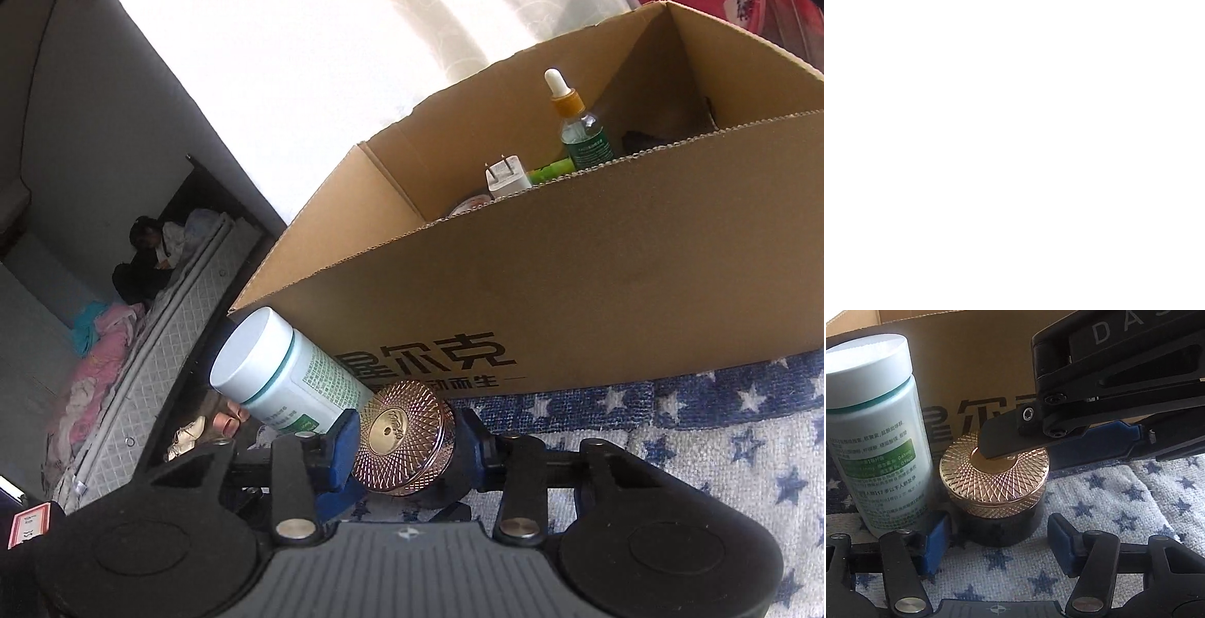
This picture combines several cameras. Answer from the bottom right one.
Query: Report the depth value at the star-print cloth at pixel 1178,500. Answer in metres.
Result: Depth: 0.185 metres.
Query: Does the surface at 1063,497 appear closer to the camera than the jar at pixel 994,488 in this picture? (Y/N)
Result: N
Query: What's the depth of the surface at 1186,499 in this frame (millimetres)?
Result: Maybe 186 millimetres.
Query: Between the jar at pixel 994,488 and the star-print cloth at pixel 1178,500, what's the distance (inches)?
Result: That's roughly 5.1 inches.
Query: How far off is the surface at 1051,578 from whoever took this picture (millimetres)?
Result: Approximately 153 millimetres.
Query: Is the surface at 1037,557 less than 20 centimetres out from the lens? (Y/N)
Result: Y
